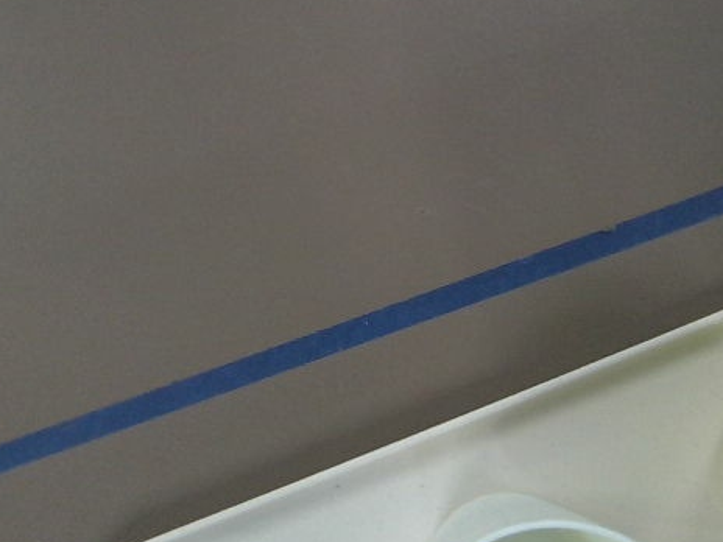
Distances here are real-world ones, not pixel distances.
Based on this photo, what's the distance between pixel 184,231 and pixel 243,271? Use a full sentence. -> The vector from pixel 184,231 to pixel 243,271 has a length of 2.8 centimeters.
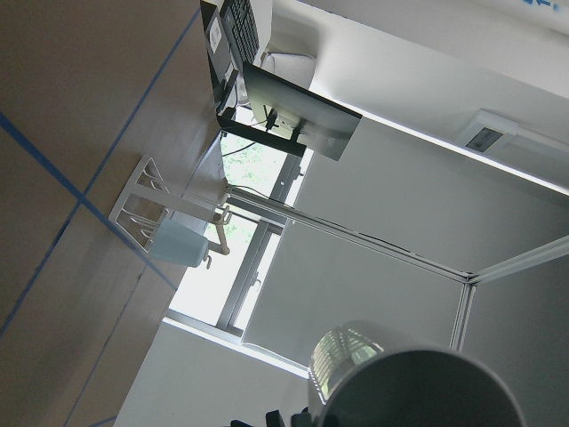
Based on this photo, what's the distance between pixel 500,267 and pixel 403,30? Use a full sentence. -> The vector from pixel 500,267 to pixel 403,30 has a length of 149.3 centimeters.
